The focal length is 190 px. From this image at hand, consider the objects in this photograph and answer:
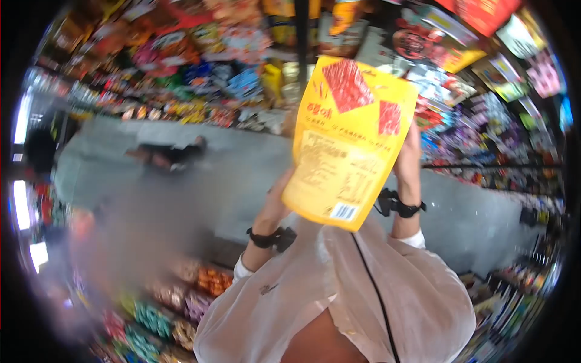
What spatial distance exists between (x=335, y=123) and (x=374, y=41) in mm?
512

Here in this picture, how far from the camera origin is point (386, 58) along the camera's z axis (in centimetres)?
50.8

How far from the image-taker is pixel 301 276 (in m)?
0.283

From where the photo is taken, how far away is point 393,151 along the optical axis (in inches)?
9.59

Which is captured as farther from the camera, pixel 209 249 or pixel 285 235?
pixel 209 249

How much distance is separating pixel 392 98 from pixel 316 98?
0.363 feet

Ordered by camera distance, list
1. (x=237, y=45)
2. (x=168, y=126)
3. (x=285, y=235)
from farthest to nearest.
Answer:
(x=168, y=126) → (x=237, y=45) → (x=285, y=235)

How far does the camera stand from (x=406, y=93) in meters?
0.220

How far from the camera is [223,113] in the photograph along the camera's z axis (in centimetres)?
144.4

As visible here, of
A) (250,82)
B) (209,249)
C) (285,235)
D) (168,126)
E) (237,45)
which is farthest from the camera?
(168,126)

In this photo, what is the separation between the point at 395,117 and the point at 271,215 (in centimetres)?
26.9

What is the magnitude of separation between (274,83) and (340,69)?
675 mm

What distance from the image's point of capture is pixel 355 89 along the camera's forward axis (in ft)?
0.764

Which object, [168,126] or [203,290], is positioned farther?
[168,126]

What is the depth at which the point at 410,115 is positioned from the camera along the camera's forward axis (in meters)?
0.223

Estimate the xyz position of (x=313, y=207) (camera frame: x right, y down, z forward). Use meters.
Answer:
(0.030, 0.054, 0.280)

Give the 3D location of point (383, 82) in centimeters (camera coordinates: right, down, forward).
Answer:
(13.0, -13.0, 22.3)

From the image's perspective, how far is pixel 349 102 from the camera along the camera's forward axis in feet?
0.790

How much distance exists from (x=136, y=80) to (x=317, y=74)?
1.289 m

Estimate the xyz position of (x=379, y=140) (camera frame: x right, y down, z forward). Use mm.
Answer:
(122, -45, 243)

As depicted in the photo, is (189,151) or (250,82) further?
(189,151)

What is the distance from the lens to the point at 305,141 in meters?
0.278

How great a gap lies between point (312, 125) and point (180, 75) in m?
1.034
